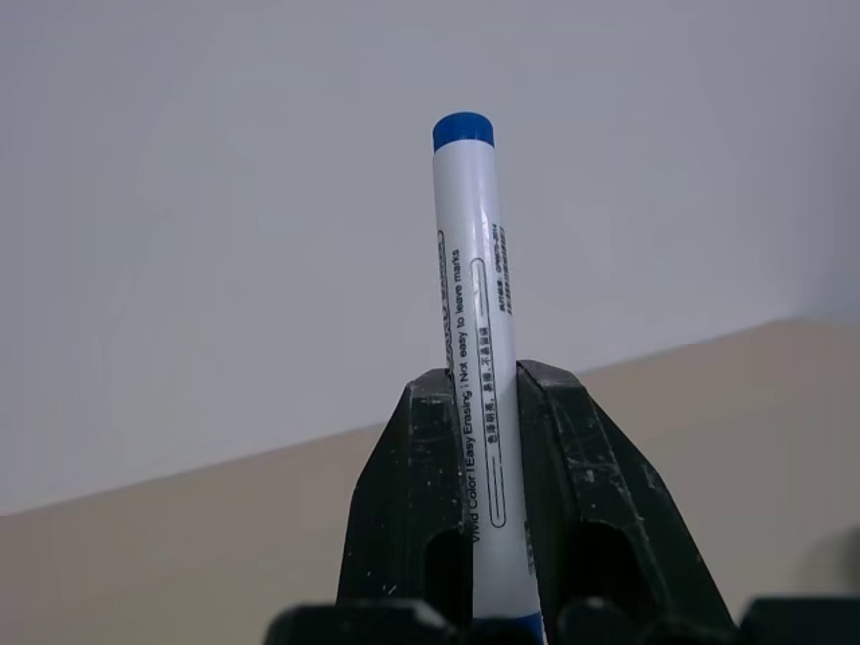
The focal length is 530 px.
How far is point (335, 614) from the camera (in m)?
0.05
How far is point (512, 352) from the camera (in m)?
0.09
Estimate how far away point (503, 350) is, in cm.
9.0
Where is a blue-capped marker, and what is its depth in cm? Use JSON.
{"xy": [473, 336], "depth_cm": 9.0}
